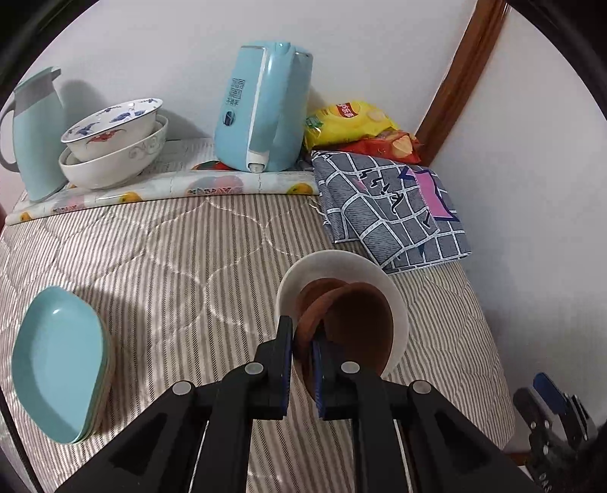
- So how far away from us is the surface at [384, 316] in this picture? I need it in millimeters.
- 131 mm.
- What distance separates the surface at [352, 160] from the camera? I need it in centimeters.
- 30.6 cm.
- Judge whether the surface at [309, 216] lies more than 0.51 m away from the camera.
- Nope.
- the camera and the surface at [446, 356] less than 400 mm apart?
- Yep.
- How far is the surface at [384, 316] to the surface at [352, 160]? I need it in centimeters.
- 25.2 cm.
